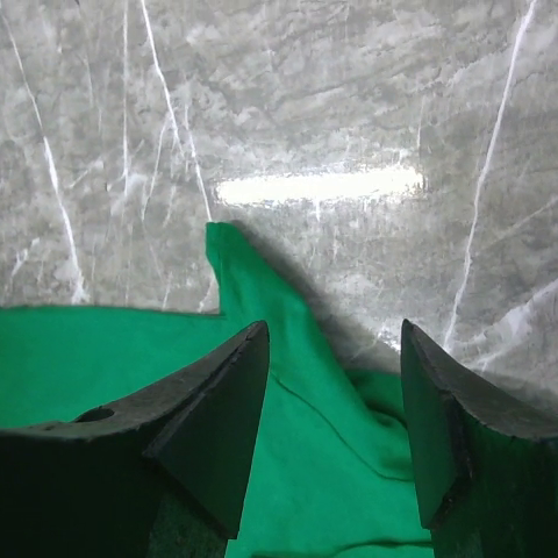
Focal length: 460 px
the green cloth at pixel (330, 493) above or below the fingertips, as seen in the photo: below
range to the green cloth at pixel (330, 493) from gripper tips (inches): 5.6
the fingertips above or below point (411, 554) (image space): above
